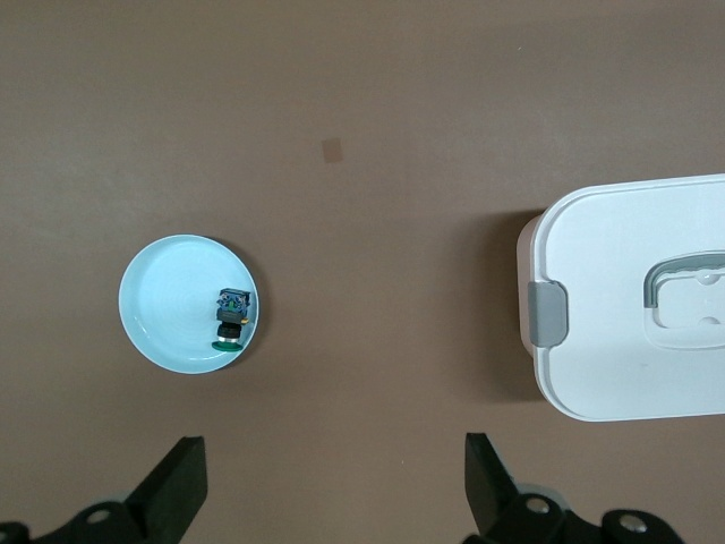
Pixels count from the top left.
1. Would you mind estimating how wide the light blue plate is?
18.5 centimetres
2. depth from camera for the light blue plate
58.8 centimetres
